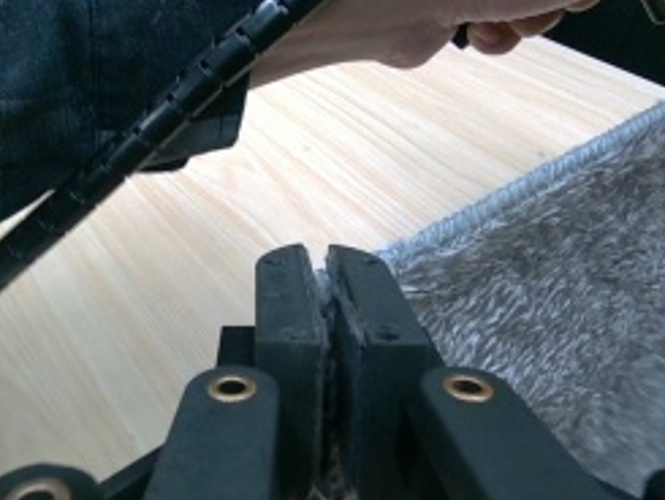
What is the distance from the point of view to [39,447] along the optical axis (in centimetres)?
23.2

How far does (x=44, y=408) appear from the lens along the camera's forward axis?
0.804 feet

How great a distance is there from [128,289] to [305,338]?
246mm

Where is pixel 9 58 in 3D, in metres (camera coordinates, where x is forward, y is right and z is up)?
(0.125, -0.073, 0.043)

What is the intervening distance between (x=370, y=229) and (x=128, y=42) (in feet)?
0.756

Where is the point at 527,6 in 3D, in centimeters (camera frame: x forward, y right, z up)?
(17.9, 5.6, 7.1)

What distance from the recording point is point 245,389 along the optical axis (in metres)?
0.071

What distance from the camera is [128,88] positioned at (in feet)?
0.458

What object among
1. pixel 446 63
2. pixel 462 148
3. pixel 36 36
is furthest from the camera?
pixel 446 63

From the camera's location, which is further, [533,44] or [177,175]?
[533,44]

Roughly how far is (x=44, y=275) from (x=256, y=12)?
8.95 inches

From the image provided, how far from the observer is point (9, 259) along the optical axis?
136 millimetres

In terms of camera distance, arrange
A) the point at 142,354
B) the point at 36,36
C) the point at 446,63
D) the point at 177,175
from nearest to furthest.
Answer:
the point at 36,36 → the point at 142,354 → the point at 177,175 → the point at 446,63

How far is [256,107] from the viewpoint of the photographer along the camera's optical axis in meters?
0.444

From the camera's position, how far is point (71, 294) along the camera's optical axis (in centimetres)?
29.5

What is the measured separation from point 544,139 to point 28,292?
0.354m

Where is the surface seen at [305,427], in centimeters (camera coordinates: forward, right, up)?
(7.9, -0.4, -2.4)

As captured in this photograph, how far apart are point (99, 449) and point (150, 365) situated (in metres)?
0.046

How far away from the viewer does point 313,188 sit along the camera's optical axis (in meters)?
0.374

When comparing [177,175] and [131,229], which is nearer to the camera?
[131,229]

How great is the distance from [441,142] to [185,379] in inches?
9.98

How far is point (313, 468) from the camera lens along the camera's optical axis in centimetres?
8.1

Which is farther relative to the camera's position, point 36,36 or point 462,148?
point 462,148
